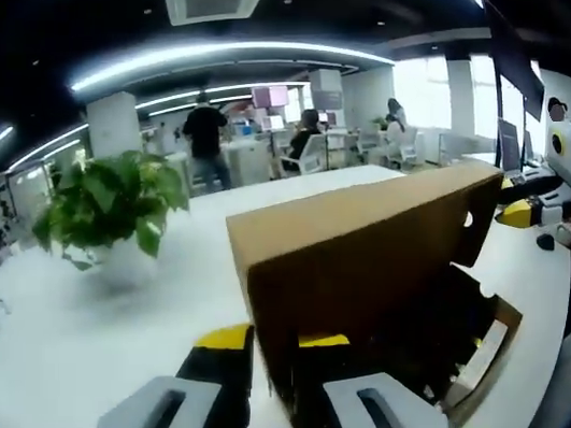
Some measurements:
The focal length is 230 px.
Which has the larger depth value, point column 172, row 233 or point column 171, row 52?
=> point column 171, row 52
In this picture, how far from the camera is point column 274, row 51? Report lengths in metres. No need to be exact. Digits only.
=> 4.1
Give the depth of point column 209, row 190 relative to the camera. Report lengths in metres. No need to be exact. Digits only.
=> 2.8
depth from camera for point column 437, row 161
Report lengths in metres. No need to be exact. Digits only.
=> 4.1
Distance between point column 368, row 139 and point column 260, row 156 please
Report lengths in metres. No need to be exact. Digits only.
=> 2.0
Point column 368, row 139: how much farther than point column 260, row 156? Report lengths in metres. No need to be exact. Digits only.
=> 0.7
